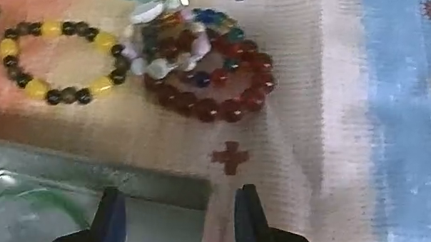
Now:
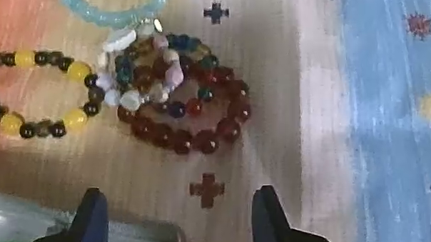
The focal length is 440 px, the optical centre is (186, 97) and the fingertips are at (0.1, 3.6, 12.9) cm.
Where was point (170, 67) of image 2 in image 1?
[196, 38]
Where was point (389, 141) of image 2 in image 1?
[405, 118]
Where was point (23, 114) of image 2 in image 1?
[49, 81]
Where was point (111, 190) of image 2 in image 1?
[136, 156]
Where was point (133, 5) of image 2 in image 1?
out of view
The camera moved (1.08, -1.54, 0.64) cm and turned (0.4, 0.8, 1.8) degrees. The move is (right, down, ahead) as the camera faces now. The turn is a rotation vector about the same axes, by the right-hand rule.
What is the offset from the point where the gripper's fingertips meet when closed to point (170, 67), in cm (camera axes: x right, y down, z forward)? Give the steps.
In image 1: (196, 38)
Lens distortion: small
Without the rotation = (196, 38) rotated by (-0.4, -0.8, -1.8) degrees = (188, 41)
Disparity in y = 41 - 67 = -26 px
Pixels from centre = 41 - 97 = -56 px
Depth = (focal length * move down - pixels from centre * move ahead) / disparity = (440 * (-1.54) - (-56) * 0.64) / (-26) = (-677.6 - (-35.84)) / (-26) = -641.76 / (-26) = 24.7 cm
Right of the camera = (x - centre x) * depth / focal length = (170 - 186) * 24.7 / 440 = -0.9 cm
Down from the camera = (y - centre y) * depth / focal length = (67 - 97) * 24.7 / 440 = -1.7 cm
Offset = (right, down, depth) - fingertips = (-0.9, -1.7, 24.7) - (0.1, 3.6, 12.9) = (-1.0, -5.3, 11.8) cm
Between the fingers? no
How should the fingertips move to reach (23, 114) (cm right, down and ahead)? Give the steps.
In image 1: (49, 81)
Lens distortion: small
Without the rotation = (49, 81) rotated by (-0.4, -0.8, -1.8) degrees = (42, 88)
Disparity in y = 88 - 114 = -26 px
Pixels from centre = 88 - 97 = -9 px
Depth = (focal length * move down - pixels from centre * move ahead) / disparity = (440 * (-1.54) - (-9) * 0.64) / (-26) = (-677.6 - (-5.76)) / (-26) = -671.84 / (-26) = 25.8 cm
Right of the camera: about -10.0 cm
Down from the camera: about 1.1 cm
Offset = (right, down, depth) - fingertips = (-10.0, 1.1, 25.8) - (0.1, 3.6, 12.9) = (-10.1, -2.5, 12.9) cm
Between the fingers? no
